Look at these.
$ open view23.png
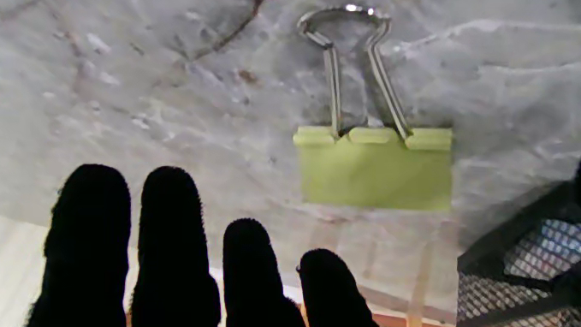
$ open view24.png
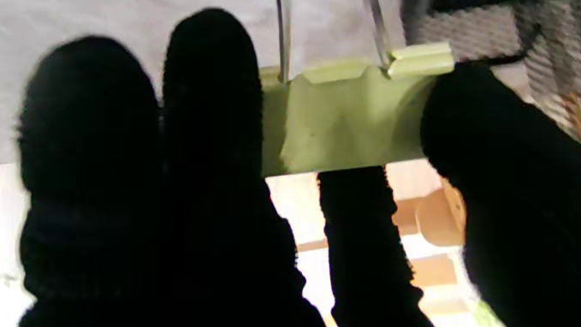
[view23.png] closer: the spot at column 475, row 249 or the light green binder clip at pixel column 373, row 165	light green binder clip at pixel column 373, row 165
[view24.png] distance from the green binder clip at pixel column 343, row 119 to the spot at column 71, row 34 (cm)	17.6
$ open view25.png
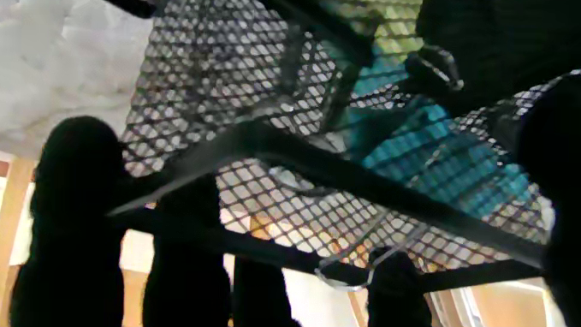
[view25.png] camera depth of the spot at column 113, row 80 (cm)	22.4
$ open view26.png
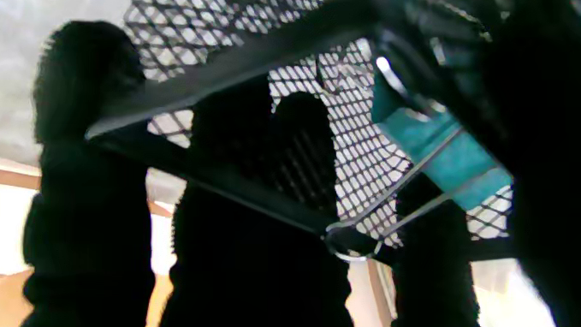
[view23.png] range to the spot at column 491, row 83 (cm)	12.0
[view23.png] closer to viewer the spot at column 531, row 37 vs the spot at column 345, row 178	spot at column 531, row 37
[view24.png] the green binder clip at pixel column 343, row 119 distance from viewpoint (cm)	11.7
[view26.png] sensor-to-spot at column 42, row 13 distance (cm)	19.1
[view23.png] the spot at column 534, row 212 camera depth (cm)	17.8
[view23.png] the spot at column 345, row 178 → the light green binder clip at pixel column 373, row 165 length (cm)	1.0
